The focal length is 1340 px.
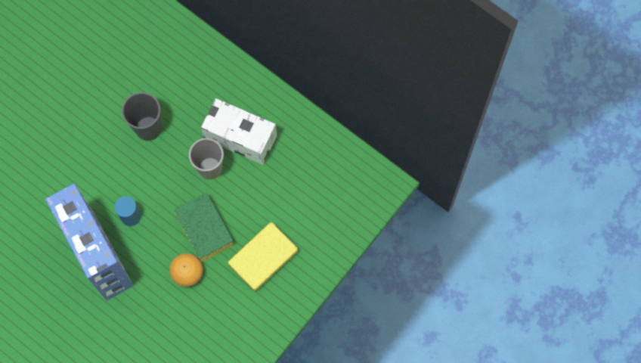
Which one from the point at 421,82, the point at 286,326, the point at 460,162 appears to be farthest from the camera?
the point at 460,162

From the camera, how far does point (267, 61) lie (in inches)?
134.61

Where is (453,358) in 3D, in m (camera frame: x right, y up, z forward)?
(0.332, -0.439, 3.328)

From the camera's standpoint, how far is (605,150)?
136.83 inches

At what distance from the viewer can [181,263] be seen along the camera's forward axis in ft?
8.27

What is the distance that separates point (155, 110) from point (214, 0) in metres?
0.76

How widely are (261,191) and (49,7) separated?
586mm

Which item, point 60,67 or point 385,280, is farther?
point 385,280

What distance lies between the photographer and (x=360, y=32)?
2768mm

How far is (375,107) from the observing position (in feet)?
10.25

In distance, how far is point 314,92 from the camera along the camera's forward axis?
335.8cm

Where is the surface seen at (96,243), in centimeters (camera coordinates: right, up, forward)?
(-39.7, -10.9, 237.0)

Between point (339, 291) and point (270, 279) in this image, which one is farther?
point (339, 291)

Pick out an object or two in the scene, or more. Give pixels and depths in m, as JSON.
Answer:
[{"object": "sponge", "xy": [263, 256], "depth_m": 2.550}]

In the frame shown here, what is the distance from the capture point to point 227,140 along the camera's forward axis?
2.58m

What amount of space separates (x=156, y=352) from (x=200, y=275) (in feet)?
0.55

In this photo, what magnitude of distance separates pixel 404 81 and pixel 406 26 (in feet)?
0.91

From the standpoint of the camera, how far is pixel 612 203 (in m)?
3.44
